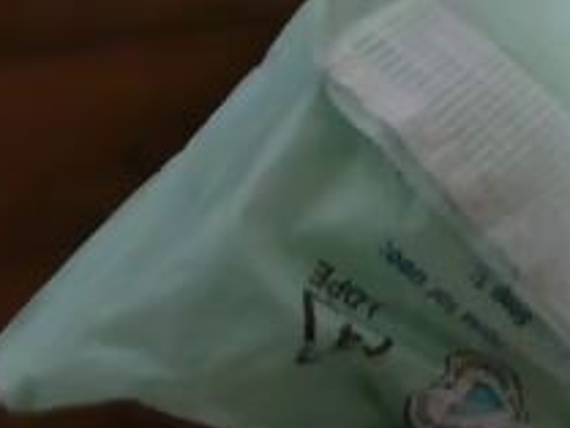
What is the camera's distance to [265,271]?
7.4cm

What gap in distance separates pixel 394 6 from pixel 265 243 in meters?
0.02

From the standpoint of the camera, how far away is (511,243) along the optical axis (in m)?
0.07

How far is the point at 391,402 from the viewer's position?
80 mm

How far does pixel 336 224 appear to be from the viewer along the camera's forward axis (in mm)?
71

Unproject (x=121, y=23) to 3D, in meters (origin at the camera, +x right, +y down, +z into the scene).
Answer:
(-0.015, -0.018, 0.089)

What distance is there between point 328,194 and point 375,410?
0.073 feet

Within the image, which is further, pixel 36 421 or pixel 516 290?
pixel 36 421

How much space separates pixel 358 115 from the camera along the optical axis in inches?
2.69

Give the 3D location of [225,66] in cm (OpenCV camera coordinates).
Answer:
(-0.6, -1.5, 9.1)

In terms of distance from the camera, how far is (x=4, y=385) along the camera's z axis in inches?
3.19

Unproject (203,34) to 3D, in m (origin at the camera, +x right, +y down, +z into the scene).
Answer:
(-0.008, -0.018, 0.091)

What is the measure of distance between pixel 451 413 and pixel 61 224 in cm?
4.1

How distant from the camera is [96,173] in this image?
9.0 centimetres

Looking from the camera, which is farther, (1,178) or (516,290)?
(1,178)

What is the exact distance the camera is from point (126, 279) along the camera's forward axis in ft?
0.26

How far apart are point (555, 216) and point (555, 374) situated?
15 mm

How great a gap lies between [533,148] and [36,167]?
4.7 cm

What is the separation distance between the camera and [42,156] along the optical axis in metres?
0.09

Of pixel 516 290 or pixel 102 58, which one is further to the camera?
pixel 102 58
